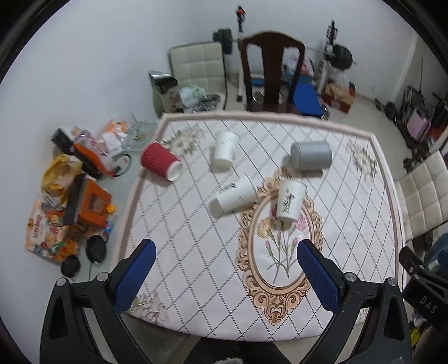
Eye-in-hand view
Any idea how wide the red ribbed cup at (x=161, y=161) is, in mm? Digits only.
77

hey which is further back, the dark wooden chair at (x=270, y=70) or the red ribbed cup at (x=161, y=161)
dark wooden chair

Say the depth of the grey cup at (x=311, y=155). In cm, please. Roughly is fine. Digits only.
40

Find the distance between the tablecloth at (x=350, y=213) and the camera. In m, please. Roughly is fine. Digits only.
0.39

